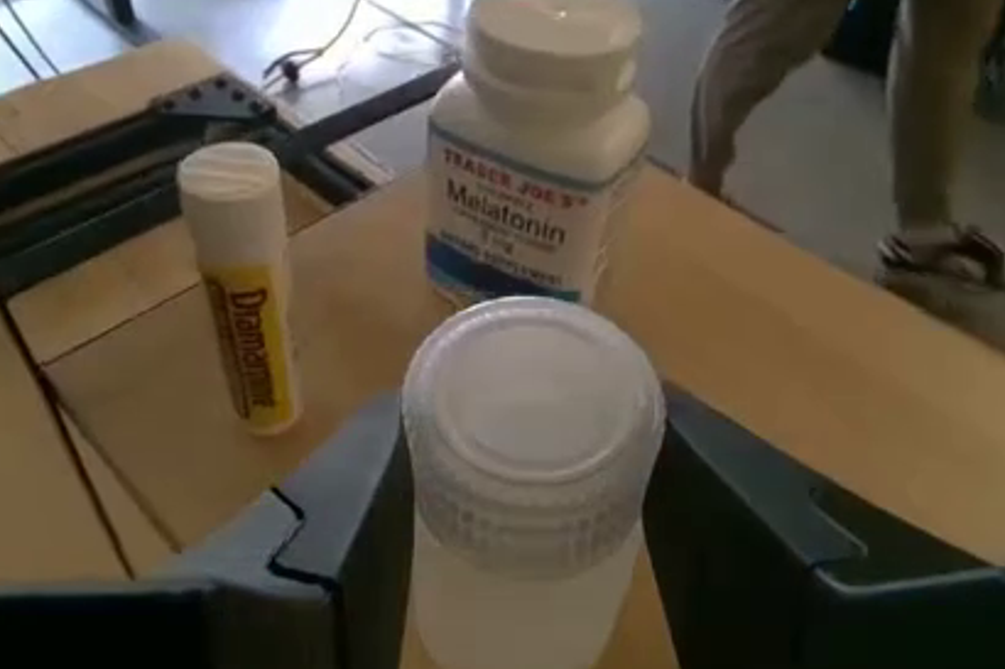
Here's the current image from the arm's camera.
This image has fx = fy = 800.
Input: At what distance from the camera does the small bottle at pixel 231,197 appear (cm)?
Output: 14.4 centimeters
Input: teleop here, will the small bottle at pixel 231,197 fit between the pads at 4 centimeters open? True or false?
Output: true
